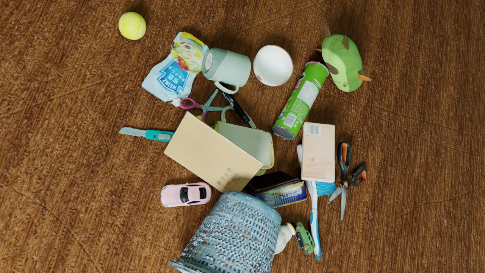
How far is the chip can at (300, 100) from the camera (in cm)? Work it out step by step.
Edges: (320, 62), (281, 137)
Actual span parallel to the image plane ~ 23.5 cm
Span in pixels = sqrt((320 - 281)**2 + (137 - 62)**2) = 85 px
Focal length ~ 350 px
Distance = focal length * actual span / span in pixels = 350 * 23.5 / 85 = 96.8 cm
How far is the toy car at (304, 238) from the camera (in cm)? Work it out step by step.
Edges: (298, 221), (308, 254)
Actual span parallel to the image plane ~ 9.2 cm
Span in pixels = sqrt((308 - 298)**2 + (254 - 221)**2) = 34 px
Distance = focal length * actual span / span in pixels = 350 * 9.2 / 34 = 94.7 cm
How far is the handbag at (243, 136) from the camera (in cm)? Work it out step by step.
Edges: (222, 110), (273, 165)
Actual span parallel to the image plane ~ 19.5 cm
Span in pixels = sqrt((273 - 222)**2 + (165 - 110)**2) = 75 px
Distance = focal length * actual span / span in pixels = 350 * 19.5 / 75 = 91.0 cm
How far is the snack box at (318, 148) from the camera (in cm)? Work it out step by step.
Edges: (318, 123), (318, 181)
Actual span parallel to the image plane ~ 15.3 cm
Span in pixels = 181 - 123 = 58 px
Distance = focal length * actual span / span in pixels = 350 * 15.3 / 58 = 92.3 cm
